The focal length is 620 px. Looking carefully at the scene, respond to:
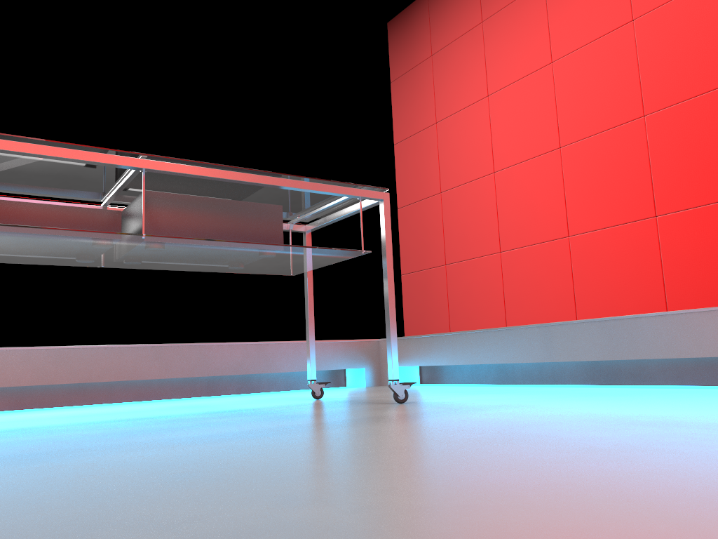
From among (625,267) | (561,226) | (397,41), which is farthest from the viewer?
(397,41)

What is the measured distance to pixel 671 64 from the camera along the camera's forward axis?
2.92m

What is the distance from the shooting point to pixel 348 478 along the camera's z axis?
0.73 metres

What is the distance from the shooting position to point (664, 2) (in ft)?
9.71

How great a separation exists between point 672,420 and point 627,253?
2.07 m

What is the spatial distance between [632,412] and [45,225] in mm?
1477

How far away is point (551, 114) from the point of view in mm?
3491

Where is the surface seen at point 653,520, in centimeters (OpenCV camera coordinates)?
(23, 20, 49)

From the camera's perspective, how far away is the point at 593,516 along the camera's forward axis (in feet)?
1.69

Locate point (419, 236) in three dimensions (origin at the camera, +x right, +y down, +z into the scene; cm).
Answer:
(43, -24, 443)

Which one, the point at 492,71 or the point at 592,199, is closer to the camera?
the point at 592,199

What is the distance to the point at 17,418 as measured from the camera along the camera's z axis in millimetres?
2060

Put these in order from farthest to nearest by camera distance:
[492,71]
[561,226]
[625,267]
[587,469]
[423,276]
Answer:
[423,276] > [492,71] > [561,226] > [625,267] > [587,469]

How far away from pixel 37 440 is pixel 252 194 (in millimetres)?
973

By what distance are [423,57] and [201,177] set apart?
126 inches

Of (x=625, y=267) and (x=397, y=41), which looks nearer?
(x=625, y=267)

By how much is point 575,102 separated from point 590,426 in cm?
263

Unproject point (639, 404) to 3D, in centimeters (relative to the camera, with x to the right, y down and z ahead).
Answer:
(69, 33, 153)

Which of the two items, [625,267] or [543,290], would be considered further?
[543,290]

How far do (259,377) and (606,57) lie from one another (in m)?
2.43

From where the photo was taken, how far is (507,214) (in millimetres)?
3736

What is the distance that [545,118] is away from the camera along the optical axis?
3.53 m

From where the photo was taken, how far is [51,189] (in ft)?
6.09
